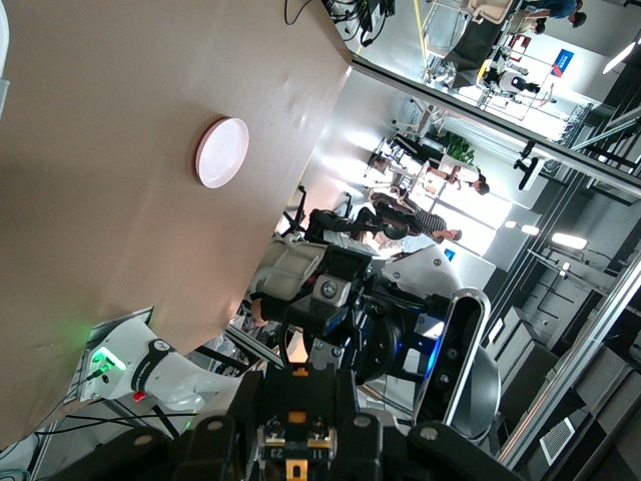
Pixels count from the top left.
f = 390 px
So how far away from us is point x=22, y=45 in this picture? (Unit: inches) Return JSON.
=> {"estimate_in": 18.8}
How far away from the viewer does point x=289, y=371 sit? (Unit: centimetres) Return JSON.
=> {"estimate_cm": 15.6}
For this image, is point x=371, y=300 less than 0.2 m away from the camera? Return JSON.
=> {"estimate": false}
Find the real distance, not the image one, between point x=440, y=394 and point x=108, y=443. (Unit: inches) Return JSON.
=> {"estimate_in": 10.2}
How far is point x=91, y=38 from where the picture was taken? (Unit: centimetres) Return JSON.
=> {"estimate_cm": 54.5}
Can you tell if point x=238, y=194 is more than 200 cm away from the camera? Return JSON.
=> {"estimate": false}
